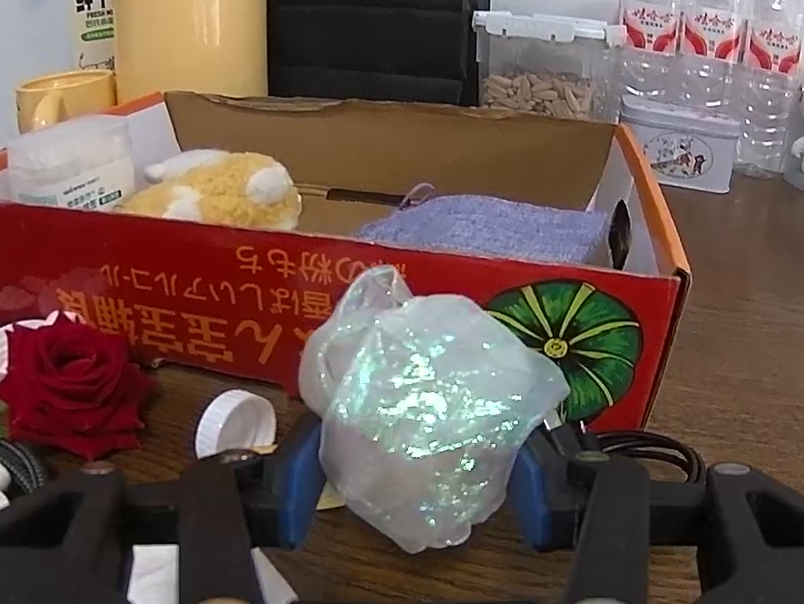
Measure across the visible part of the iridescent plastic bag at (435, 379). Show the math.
True size ≈ 4.8 cm
Endpoints: (346, 500), (485, 313)
Apparent size = sqrt((485 - 346)^2 + (500 - 313)^2) = 233 px
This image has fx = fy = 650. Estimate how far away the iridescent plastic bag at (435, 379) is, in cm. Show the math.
Distance from the camera = focal length * true size / apparent size = 650 * 4.8 / 233 = 13.4 cm
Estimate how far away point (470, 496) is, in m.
0.120
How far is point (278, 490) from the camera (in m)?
0.094
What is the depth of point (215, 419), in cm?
18.6
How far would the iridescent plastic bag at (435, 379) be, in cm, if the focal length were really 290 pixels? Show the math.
Distance from the camera = focal length * true size / apparent size = 290 * 4.8 / 233 = 6.0 cm
